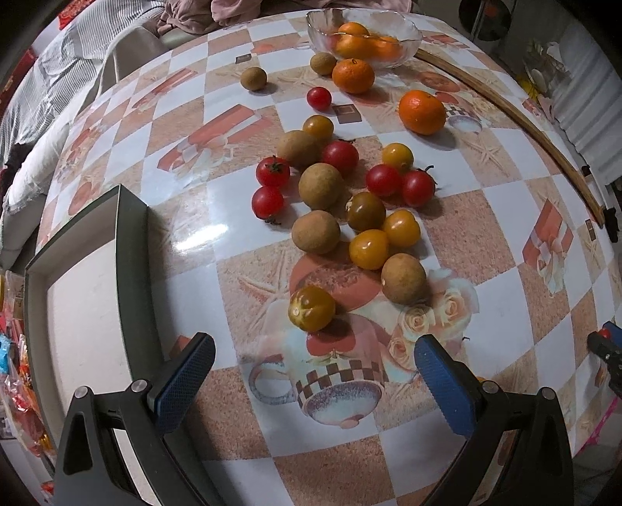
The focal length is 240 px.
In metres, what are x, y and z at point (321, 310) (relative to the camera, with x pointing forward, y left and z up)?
(0.111, -0.004, -0.021)

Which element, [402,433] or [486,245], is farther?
[486,245]

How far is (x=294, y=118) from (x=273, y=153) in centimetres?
4.0

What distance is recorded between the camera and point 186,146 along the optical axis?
0.542 ft

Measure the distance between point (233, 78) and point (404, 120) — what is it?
0.602 ft

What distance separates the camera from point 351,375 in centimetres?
11.9

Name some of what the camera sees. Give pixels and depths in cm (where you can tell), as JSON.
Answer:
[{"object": "glass bowl", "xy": [404, 27]}, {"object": "dark-rimmed tray", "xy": [131, 249], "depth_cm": 12.3}, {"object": "yellow-green tomato", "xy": [311, 308], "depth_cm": 11.0}]

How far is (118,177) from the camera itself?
16.6cm

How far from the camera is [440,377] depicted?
0.254ft

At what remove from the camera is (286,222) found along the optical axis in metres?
0.142

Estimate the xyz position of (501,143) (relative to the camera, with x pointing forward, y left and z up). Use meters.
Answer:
(0.153, -0.180, 0.117)

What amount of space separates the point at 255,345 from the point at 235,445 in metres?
0.069

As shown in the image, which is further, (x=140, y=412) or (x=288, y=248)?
(x=288, y=248)

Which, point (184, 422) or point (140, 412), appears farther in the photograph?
point (184, 422)

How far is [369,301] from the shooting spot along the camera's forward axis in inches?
5.07

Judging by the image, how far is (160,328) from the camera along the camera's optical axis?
0.130m

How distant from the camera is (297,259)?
136 millimetres

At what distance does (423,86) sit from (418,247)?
18.1 centimetres
